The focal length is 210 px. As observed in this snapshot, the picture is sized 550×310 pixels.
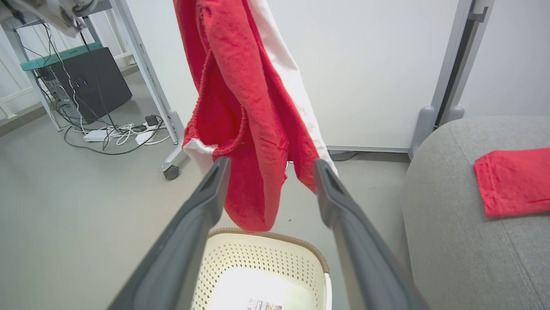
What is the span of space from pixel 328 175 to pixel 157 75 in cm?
92.3

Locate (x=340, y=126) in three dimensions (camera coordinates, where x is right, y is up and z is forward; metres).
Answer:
(0.239, 0.094, 0.745)

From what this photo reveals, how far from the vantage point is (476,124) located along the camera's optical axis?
35.6cm

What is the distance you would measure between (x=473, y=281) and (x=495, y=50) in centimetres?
59.7

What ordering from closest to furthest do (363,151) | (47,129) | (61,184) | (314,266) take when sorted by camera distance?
(314,266)
(363,151)
(61,184)
(47,129)

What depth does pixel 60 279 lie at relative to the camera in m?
0.588

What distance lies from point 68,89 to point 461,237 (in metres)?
2.079

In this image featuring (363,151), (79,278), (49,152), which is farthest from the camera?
(49,152)

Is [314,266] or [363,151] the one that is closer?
[314,266]

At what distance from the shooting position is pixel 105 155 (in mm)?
1151

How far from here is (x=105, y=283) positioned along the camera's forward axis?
22.45 inches

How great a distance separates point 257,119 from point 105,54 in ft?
7.505

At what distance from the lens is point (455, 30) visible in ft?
1.636

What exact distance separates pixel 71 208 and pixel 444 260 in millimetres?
1218

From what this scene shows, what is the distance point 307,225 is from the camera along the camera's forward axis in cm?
63.3

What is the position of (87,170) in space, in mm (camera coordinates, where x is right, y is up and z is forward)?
(-957, -89, 1049)

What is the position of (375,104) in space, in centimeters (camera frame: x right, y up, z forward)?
(32.6, 15.5, 66.6)

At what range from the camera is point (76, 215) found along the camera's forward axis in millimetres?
801

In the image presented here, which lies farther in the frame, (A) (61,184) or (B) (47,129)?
(B) (47,129)

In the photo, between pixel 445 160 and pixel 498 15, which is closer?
pixel 445 160

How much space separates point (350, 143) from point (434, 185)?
440 mm

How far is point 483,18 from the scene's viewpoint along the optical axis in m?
0.465

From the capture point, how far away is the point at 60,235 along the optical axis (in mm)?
727
